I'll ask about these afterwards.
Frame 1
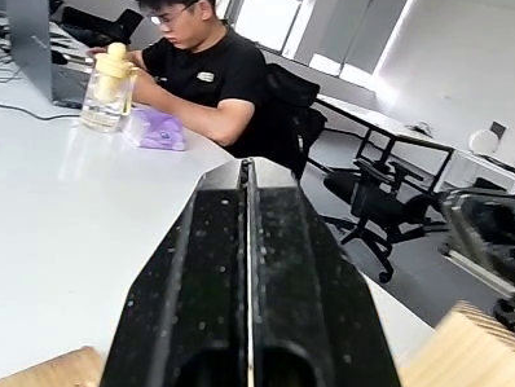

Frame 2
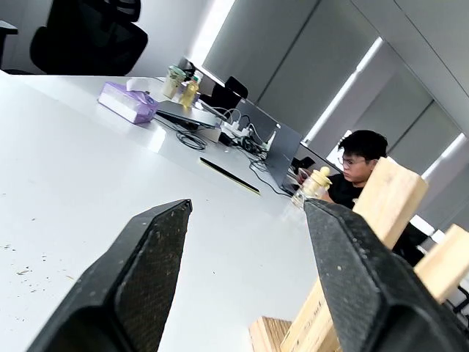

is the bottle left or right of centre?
right
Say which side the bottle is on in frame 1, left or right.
left
